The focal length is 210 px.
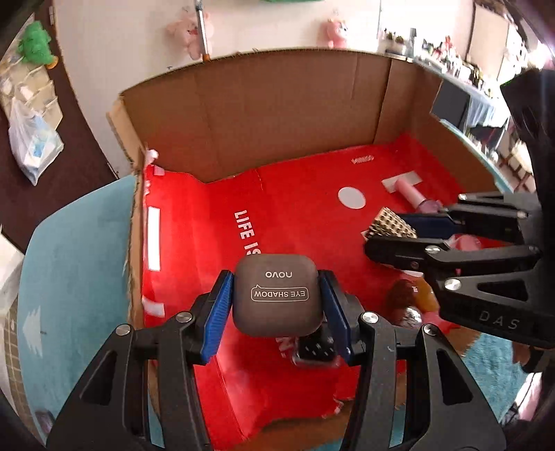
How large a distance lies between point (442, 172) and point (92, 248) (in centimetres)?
46.8

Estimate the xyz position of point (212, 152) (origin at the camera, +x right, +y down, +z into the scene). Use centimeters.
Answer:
(-6.6, -7.2, 20.8)

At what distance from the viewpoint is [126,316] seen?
0.15m

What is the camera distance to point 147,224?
0.501 ft

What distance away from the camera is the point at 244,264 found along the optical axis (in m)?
0.11

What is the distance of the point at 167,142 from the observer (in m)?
0.18

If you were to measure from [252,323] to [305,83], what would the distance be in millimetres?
205

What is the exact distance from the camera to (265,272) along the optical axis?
110mm

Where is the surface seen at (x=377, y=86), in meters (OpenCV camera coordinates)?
(0.120, -0.158, 0.194)

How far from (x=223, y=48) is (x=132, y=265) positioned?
106.7 centimetres

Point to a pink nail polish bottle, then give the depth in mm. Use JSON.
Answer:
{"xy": [414, 196], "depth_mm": 204}

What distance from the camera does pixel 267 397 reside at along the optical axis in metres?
0.12

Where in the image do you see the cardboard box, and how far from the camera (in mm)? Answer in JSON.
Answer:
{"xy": [263, 115], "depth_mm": 194}

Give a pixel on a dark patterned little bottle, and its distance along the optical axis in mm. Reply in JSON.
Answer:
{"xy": [317, 348], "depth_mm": 123}

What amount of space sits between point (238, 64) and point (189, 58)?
3.075 ft

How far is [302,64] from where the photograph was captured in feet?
0.52

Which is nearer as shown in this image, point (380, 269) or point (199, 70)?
point (199, 70)

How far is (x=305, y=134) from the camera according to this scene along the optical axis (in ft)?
0.75

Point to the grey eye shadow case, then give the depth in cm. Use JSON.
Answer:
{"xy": [276, 295], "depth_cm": 10.3}

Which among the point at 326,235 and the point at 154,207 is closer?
the point at 154,207

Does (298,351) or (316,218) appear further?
(316,218)

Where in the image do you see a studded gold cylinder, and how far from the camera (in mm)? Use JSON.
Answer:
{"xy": [390, 223], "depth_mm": 133}
